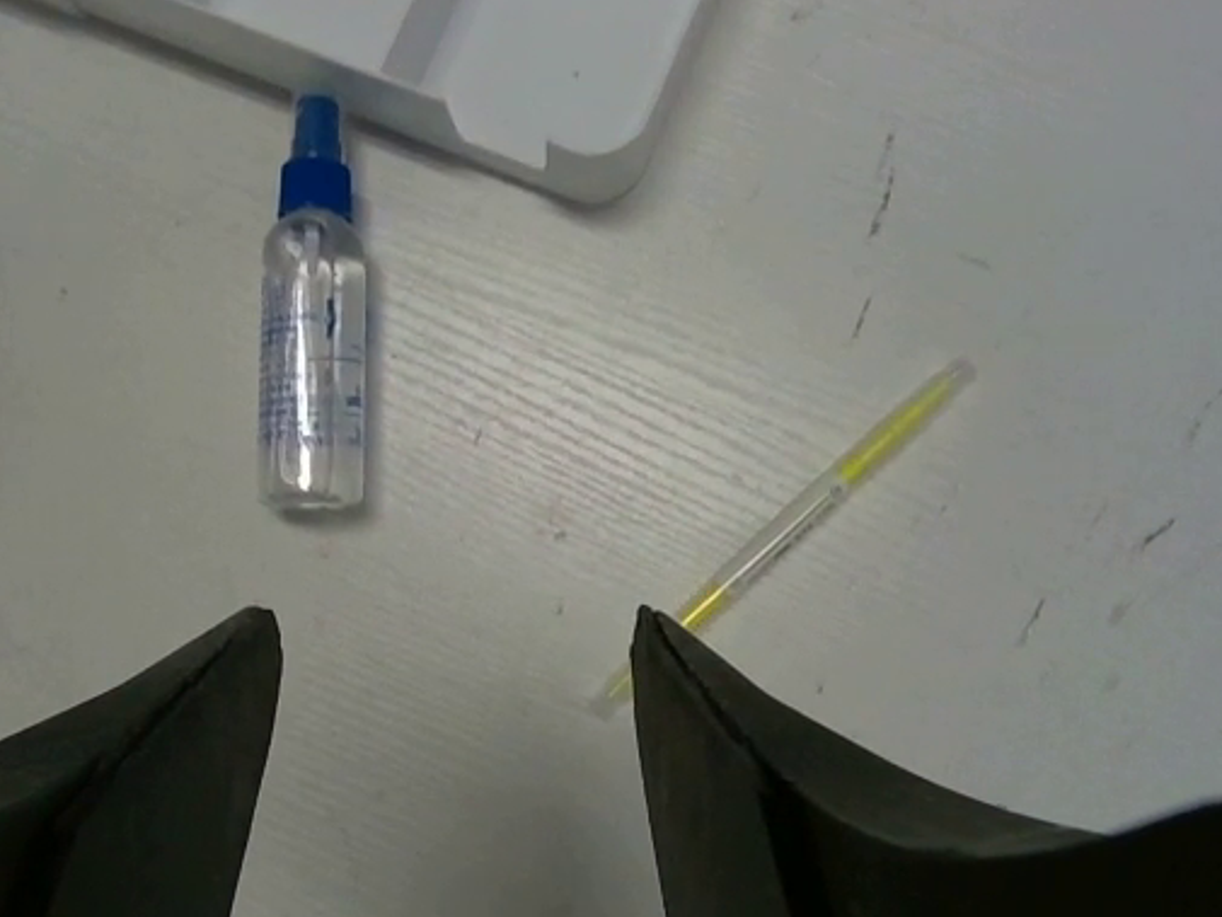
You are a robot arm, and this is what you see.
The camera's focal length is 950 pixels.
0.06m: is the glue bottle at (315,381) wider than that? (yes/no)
no

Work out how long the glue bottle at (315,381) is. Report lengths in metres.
0.128m

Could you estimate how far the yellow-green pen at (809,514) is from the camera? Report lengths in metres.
0.289m

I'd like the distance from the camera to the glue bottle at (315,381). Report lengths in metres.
0.281m

